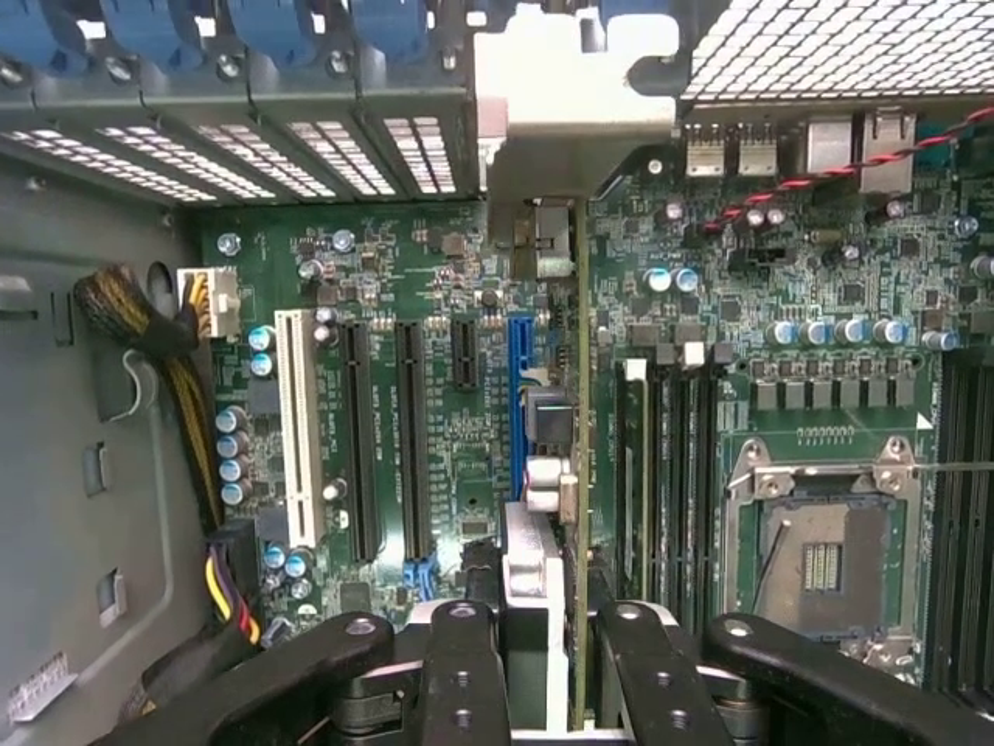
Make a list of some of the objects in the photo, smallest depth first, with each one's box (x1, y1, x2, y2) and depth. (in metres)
black cable bundle: [73, 266, 224, 535], 0.157 m
white PCI slot: [275, 309, 325, 547], 0.214 m
black PCIe slot: [394, 322, 433, 560], 0.218 m
black RAM slot: [450, 319, 480, 390], 0.218 m
blue PCIe slot: [508, 315, 534, 500], 0.221 m
black RAM slot: [691, 365, 719, 633], 0.226 m
green motherboard: [199, 146, 994, 692], 0.231 m
black PCIe slot: [342, 322, 382, 561], 0.231 m
black RAM slot: [613, 362, 634, 598], 0.233 m

